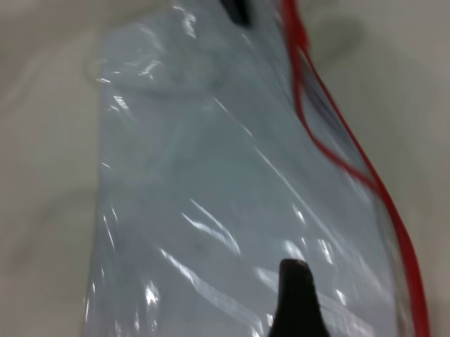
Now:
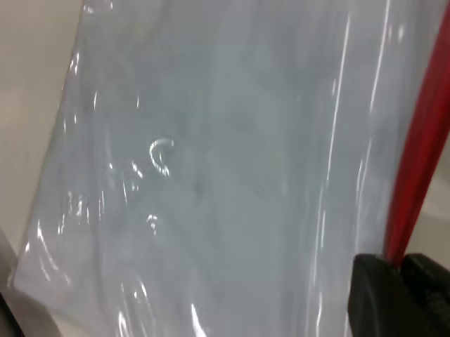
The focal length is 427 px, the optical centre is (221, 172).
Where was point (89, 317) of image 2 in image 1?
out of view
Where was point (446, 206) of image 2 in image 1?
out of view
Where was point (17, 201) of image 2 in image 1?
out of view
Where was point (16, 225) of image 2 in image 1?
out of view
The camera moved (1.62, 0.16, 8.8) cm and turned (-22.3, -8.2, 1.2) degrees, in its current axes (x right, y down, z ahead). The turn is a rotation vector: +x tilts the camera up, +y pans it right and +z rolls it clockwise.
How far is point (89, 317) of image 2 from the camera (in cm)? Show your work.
Same point in image 1: out of view, so can't triangulate
Depth by eye ≈ 25.8 cm
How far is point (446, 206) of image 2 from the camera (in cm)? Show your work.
Same point in image 1: out of view, so can't triangulate
Depth by eye ≈ 19.4 cm
